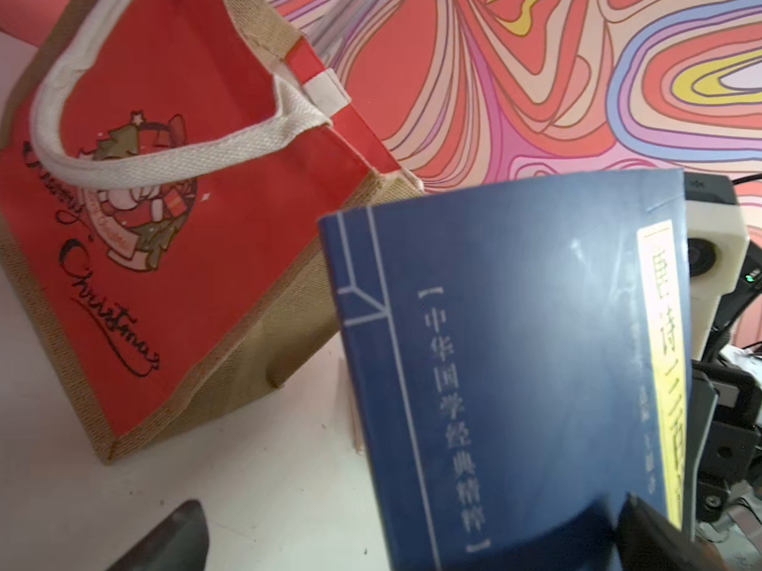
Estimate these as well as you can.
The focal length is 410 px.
Q1. In this picture, how far from the camera is the navy book at 513,320?
A1. 7.9 cm.

Q2. In this picture, how far from the camera is the white handle at 168,166?
A2. 20.7 cm.

Q3. What lateral offset separates the navy book at 513,320 from the gripper's fingertips?
A3. Right: 2.0 cm.

Q4. For the white handle at 168,166, what's the left/right correction for the gripper?
A4. Left: 11.9 cm.

Q5. wrist camera vertical offset from the gripper axis to the white handle at 168,166
A5. Up: 4.6 cm.

